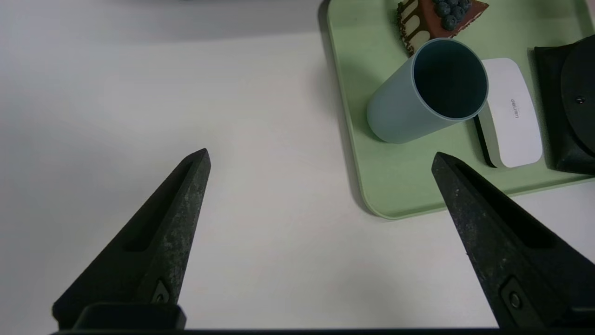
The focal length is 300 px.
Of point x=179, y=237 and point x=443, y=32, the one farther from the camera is point x=443, y=32.
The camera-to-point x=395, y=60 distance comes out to 36 centimetres.
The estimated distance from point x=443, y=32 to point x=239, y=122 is 24 centimetres.
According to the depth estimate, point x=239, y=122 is 31 centimetres from the camera.
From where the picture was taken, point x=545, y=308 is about 7 centimetres away.
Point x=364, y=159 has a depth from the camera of 33 centimetres.
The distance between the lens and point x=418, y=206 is 33 centimetres.
